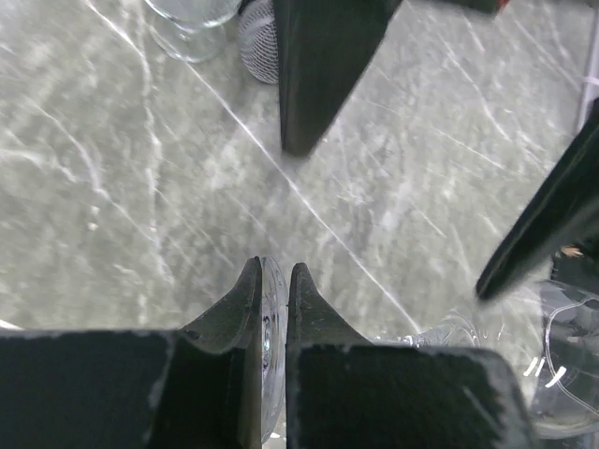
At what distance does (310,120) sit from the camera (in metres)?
0.144

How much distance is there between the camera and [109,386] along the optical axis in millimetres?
32

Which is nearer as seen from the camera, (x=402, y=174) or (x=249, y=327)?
(x=249, y=327)

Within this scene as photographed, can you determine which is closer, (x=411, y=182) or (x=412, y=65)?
(x=411, y=182)

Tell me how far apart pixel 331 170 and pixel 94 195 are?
169mm

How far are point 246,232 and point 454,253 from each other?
0.180m

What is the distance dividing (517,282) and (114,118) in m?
0.253

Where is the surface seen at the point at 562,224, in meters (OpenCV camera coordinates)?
(0.056, -0.001, 0.077)

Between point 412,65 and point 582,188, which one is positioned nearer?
point 582,188

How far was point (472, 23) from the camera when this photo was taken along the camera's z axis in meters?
0.387

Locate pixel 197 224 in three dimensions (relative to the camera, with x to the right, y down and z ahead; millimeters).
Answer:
(-68, -1, 249)

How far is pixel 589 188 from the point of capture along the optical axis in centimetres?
7.1

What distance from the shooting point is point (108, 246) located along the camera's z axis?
228 millimetres

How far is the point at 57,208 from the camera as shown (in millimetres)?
224

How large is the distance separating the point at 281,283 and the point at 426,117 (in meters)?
0.208

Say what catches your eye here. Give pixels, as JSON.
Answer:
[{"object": "wine glass", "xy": [554, 371]}]

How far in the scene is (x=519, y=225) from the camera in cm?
8.7

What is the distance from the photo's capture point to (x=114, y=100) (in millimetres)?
249
